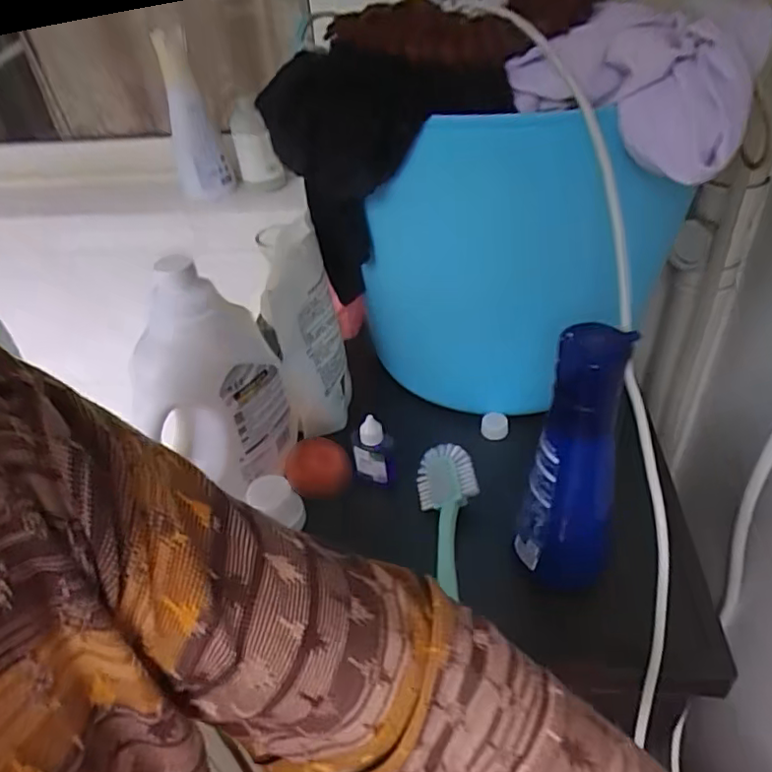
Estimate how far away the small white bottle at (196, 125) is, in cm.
90.2
